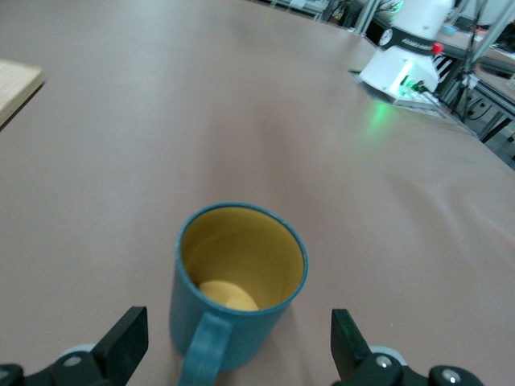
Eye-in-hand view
**Which would a lidar pulse from the camera bounce back from sooner: the handle or the cup?**
the handle

**Suppose someone stood far beyond both objects, looking straight back toward the camera. Which would be farther from them, the handle or the cup?**
the handle

